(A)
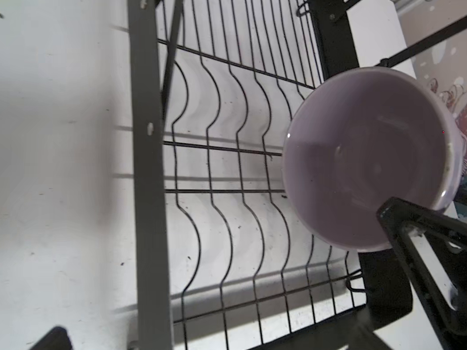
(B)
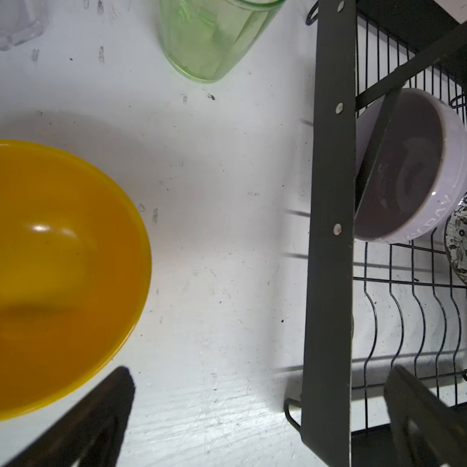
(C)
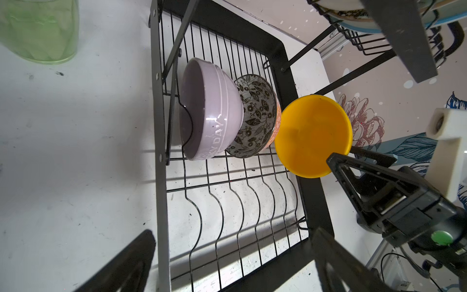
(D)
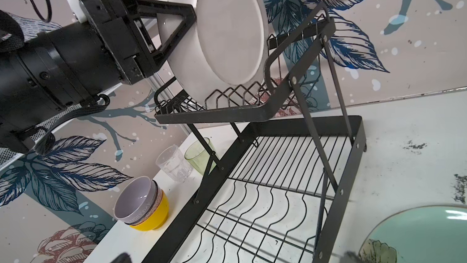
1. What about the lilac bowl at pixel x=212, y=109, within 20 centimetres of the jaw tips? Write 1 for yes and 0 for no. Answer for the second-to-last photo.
1
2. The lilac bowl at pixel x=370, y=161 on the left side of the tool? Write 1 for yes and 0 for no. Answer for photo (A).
0
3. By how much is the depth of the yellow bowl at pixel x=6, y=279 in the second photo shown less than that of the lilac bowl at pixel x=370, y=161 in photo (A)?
8.4 centimetres
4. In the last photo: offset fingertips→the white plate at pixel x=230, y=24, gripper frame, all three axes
left: 0.4 centimetres, up: 9.5 centimetres and forward: 25.8 centimetres
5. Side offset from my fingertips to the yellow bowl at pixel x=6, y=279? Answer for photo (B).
left: 14.1 centimetres
